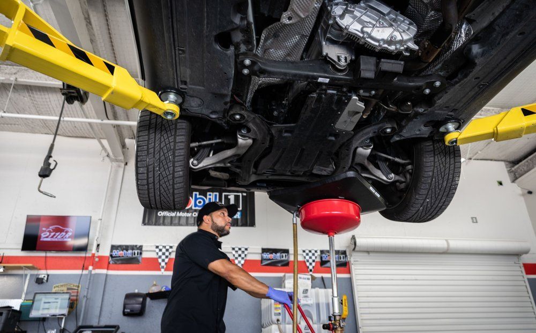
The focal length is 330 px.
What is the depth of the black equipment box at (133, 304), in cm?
387.7
